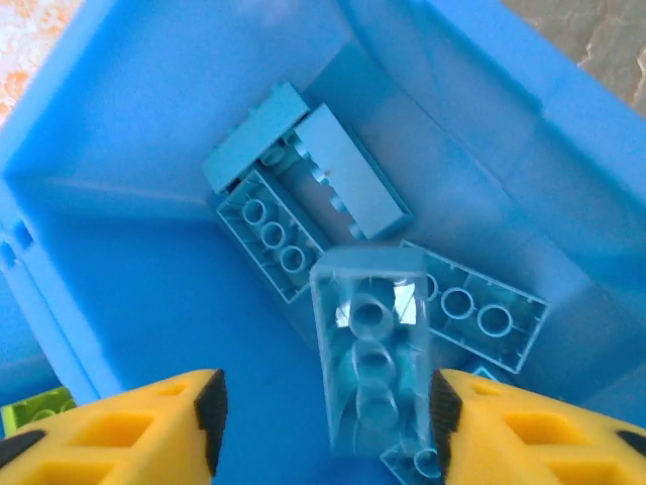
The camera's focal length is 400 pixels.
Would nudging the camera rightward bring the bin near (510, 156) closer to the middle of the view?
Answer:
Yes
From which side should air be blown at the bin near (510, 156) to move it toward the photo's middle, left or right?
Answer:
Right
